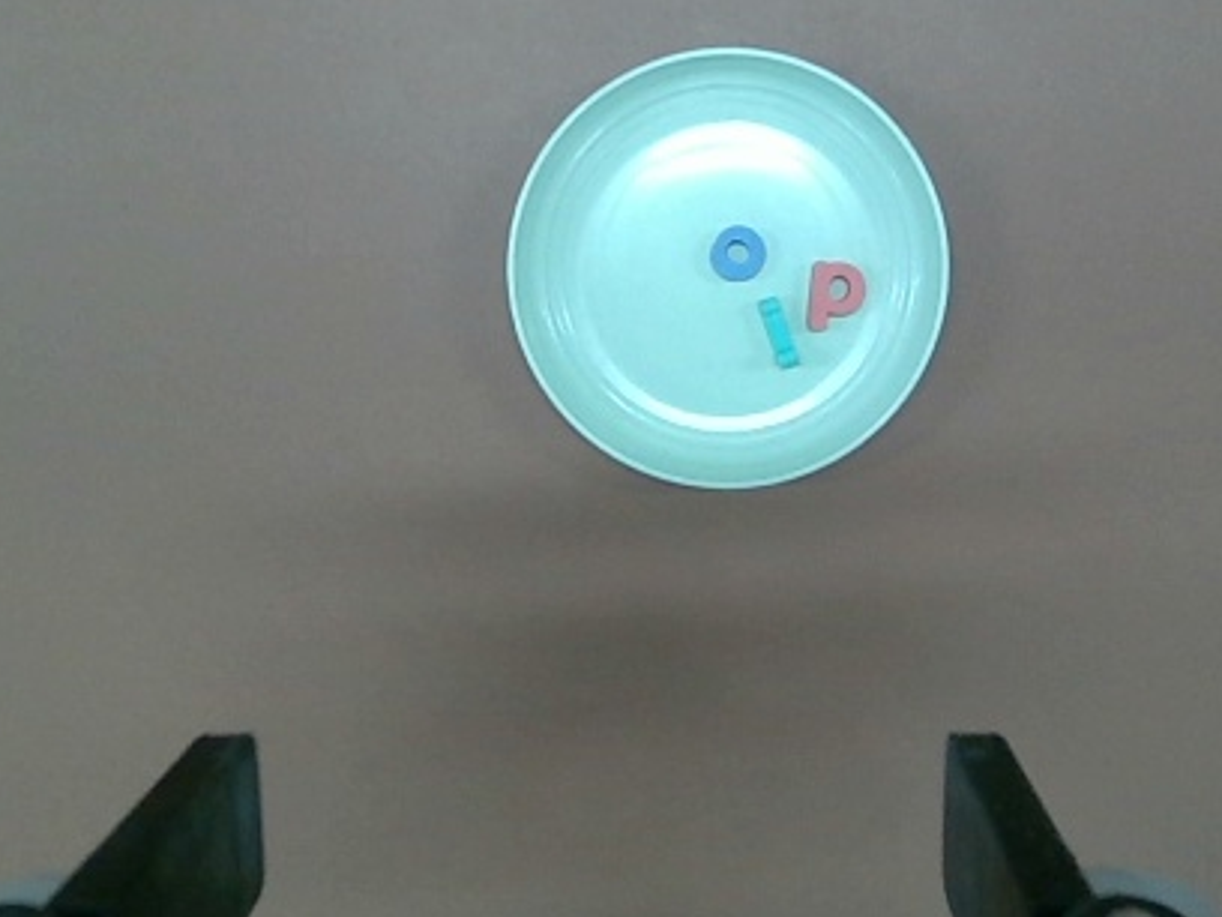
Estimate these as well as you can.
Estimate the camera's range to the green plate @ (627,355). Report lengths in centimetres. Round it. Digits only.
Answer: 54
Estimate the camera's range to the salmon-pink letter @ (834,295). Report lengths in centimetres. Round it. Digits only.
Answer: 54
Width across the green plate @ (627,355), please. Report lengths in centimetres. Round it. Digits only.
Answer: 20
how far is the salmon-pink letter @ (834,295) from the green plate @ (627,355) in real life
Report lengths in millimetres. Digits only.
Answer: 100
